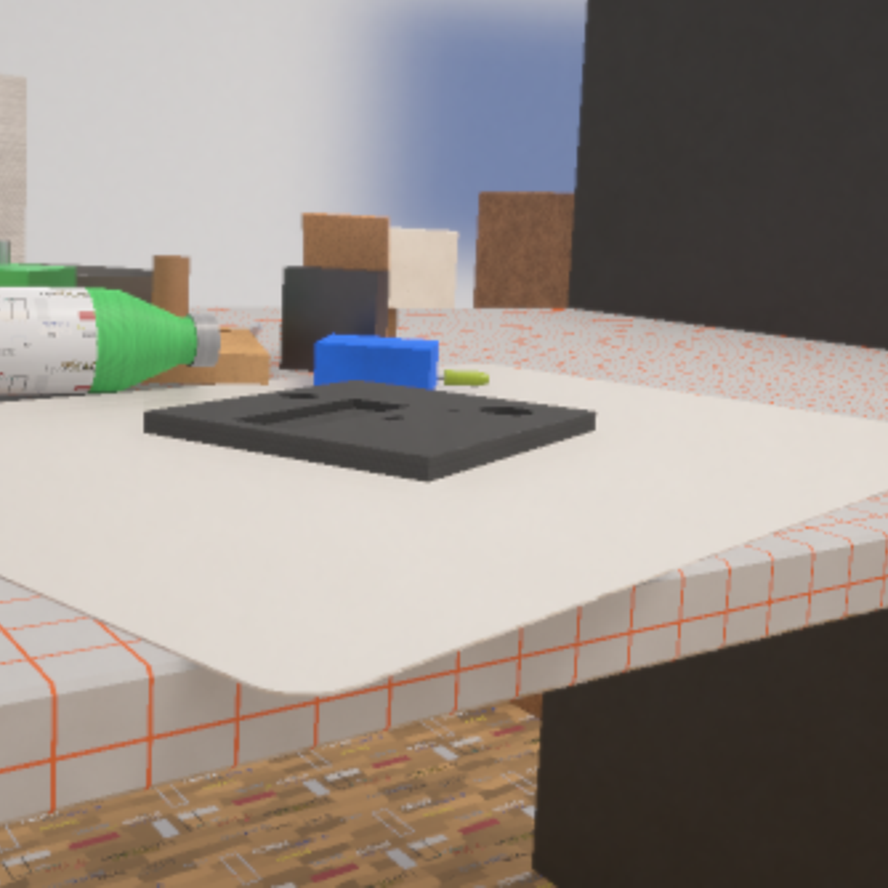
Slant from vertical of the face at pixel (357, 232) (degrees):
11°
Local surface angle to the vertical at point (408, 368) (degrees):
0°
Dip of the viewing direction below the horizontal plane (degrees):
10°
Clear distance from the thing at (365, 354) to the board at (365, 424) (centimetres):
1.5 cm
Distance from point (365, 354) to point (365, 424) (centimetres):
16.5 cm
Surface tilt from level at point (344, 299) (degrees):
90°
